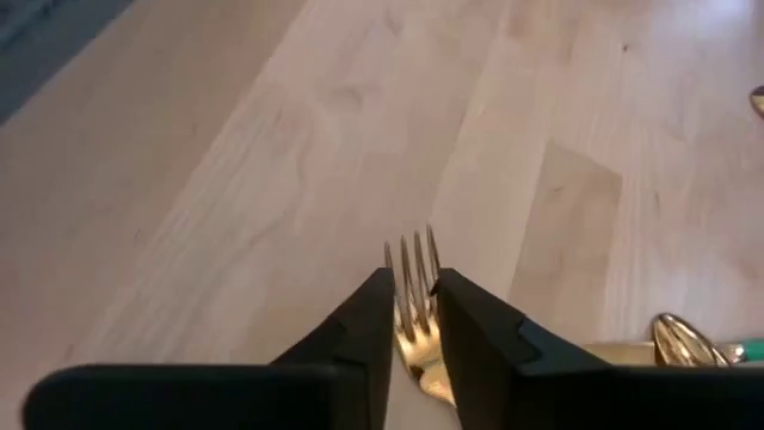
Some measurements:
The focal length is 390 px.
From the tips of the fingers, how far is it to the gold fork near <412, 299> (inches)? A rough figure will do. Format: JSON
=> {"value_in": 2}
